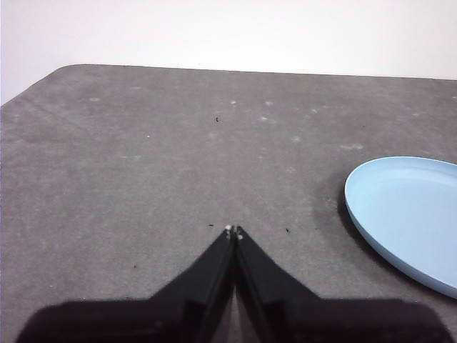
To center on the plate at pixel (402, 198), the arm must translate right.
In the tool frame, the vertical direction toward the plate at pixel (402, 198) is down.
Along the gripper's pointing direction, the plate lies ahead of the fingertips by 20.6 cm.
